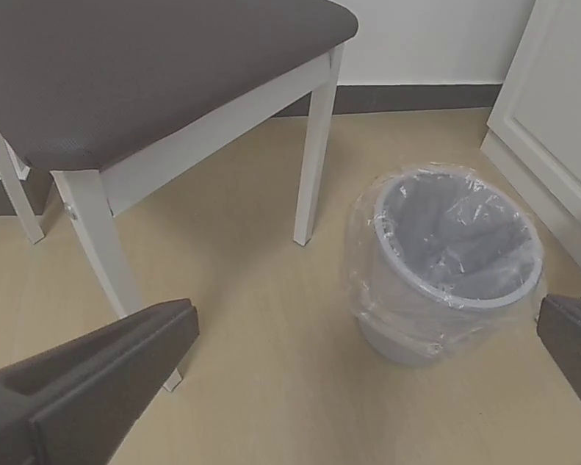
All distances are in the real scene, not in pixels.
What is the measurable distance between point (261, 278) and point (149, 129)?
46.0cm

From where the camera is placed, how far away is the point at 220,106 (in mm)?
283

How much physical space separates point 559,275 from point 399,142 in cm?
51.5

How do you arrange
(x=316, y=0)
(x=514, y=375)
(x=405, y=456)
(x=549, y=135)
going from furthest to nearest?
(x=549, y=135), (x=514, y=375), (x=405, y=456), (x=316, y=0)

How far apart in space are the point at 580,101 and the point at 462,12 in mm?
436

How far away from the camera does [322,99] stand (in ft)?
1.594

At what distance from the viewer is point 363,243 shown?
1.547ft

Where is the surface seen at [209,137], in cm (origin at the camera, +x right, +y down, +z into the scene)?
(-7.1, -7.9, 32.3)

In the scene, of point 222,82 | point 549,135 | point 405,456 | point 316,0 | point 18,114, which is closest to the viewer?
point 18,114

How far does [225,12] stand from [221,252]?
437 mm

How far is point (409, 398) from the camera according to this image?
1.830 feet

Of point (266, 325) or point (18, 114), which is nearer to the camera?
point (18, 114)

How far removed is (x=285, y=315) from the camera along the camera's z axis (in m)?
0.635

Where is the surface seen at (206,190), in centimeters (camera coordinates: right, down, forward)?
(-17.3, -8.1, 79.3)

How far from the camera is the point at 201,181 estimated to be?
807 millimetres

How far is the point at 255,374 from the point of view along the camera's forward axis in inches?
22.58

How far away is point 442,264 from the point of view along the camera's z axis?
0.603m

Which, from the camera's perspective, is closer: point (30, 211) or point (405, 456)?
point (405, 456)

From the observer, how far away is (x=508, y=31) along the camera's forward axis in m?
0.905

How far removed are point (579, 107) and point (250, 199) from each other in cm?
70.8

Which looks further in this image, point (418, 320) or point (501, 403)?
point (501, 403)

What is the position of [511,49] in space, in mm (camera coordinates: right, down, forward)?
(689, -545, 958)

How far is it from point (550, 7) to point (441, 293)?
0.686 meters
